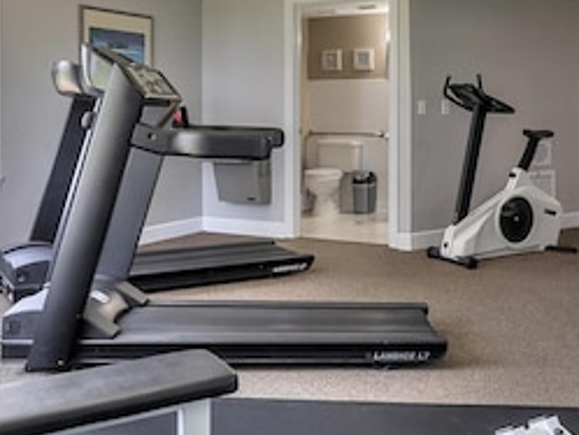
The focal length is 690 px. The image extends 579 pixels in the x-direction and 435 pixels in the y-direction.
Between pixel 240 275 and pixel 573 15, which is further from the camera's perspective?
pixel 573 15

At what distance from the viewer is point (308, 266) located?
4.89 metres

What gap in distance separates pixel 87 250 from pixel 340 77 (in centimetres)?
517

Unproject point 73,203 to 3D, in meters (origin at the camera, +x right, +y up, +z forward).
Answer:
(-0.90, 0.08, 3.04)

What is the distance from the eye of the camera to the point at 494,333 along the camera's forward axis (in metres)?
3.55

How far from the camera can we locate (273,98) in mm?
5776

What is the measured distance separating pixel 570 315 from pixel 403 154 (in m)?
1.99

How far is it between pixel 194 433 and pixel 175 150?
1.72m

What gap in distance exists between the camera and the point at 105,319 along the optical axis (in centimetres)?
330

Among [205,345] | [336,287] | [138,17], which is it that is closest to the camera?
[205,345]

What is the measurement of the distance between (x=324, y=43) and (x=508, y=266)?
387 centimetres

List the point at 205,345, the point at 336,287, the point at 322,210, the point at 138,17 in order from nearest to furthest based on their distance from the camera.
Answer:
the point at 205,345 → the point at 336,287 → the point at 138,17 → the point at 322,210

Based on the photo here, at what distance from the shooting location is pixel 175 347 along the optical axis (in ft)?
10.4

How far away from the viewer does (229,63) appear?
598cm

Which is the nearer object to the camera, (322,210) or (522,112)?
(522,112)

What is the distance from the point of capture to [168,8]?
5.76m

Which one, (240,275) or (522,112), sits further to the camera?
(522,112)

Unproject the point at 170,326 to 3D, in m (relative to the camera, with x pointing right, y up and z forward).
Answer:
(-0.53, -0.48, 3.33)

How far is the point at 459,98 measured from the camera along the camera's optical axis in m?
5.13

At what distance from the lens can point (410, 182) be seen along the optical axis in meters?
5.38

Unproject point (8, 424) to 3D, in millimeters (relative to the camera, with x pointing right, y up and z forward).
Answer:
(-668, -481, 1838)

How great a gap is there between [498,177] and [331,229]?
1.60 meters

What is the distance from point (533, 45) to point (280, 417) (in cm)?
427
